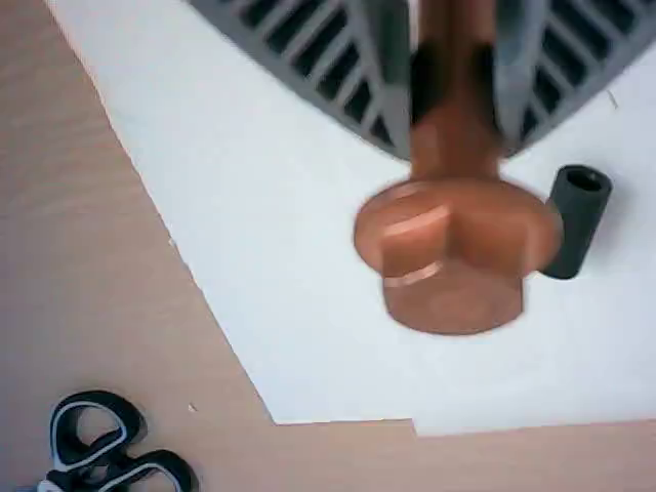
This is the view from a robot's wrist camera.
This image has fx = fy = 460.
- Work out how far the surface at (134, 437) is from the camera's viewpoint. [cm] Just the number.
= 24.5
- At what distance from the camera does the surface at (113, 410) appear? [cm] Just the number.
= 24.5
- Give the 3D distance separating the surface at (112, 456) and the surface at (113, 410). [cm] Just the number.
= 2.2
- how far away is the surface at (112, 456) from the camera in this shot
[cm] Just the number.
= 23.7
